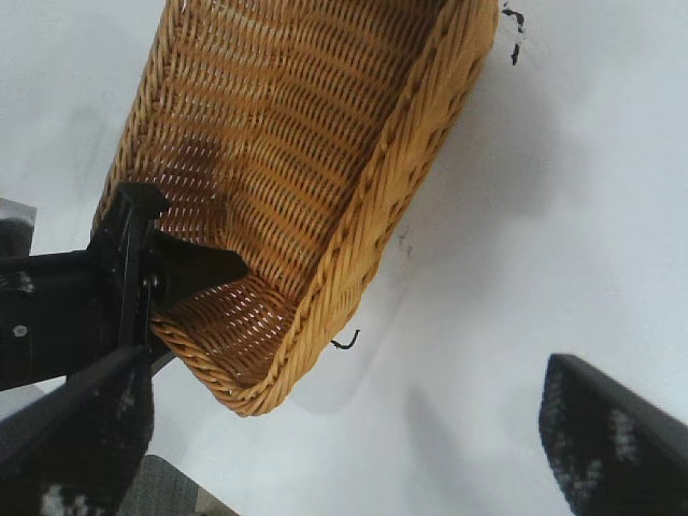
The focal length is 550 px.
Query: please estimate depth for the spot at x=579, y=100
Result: 27.3 cm.
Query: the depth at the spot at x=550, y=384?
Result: 11.7 cm.
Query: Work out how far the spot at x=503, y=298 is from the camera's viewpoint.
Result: 29.8 cm.
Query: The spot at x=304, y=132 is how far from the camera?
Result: 36.1 cm.
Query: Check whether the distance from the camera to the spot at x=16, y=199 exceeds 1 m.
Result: No.
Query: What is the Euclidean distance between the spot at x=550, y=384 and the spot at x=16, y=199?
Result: 61.2 cm.
